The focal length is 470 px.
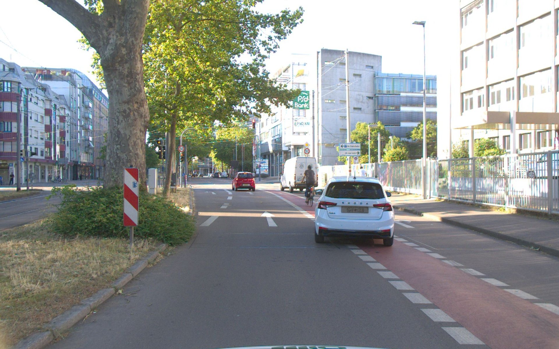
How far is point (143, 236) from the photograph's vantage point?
9274 mm

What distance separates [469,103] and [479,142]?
1562 cm

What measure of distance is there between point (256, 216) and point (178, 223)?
6138 mm

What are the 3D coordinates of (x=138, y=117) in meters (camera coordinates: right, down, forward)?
(-3.43, -1.22, 11.11)

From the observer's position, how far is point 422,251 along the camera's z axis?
9.55 meters

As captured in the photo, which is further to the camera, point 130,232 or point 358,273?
point 130,232

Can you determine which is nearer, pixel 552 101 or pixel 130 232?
pixel 130 232

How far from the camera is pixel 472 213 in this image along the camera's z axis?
640 inches

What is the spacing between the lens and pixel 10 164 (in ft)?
224

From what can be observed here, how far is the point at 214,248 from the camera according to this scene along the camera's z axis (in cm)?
937

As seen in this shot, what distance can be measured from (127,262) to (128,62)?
5447mm

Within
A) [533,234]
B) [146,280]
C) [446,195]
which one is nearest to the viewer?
[146,280]

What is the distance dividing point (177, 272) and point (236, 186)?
29940 millimetres

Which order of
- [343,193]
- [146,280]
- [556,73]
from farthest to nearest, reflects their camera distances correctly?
[556,73], [343,193], [146,280]

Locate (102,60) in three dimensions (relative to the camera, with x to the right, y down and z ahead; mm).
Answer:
(-4167, -2443, 10775)

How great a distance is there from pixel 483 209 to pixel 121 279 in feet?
49.0

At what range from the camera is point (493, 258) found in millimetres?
9000

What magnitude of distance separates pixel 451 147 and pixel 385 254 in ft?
137

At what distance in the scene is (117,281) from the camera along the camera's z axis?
6.08 metres

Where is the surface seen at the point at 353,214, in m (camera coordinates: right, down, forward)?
(1.42, 0.82, 9.55)

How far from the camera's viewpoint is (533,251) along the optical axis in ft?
32.0

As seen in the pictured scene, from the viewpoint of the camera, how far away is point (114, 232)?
9333 mm

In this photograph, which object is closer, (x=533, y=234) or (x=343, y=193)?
(x=343, y=193)
